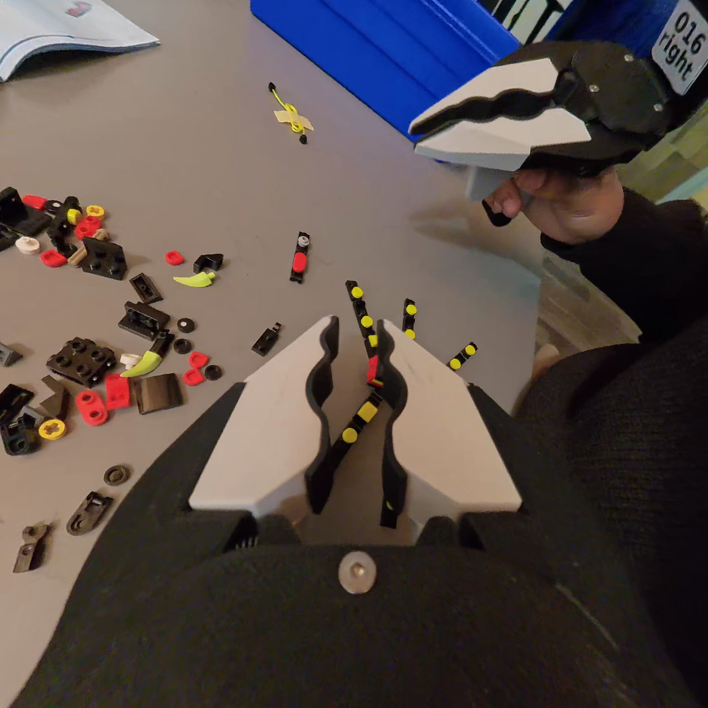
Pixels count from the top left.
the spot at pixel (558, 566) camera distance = 5cm
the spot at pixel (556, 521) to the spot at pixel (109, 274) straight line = 21cm
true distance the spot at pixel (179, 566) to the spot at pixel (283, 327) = 15cm
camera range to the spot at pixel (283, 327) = 20cm
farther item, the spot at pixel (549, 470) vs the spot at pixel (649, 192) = The spot at pixel (649, 192)
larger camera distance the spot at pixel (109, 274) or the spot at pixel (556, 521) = The spot at pixel (109, 274)
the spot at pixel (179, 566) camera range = 5cm
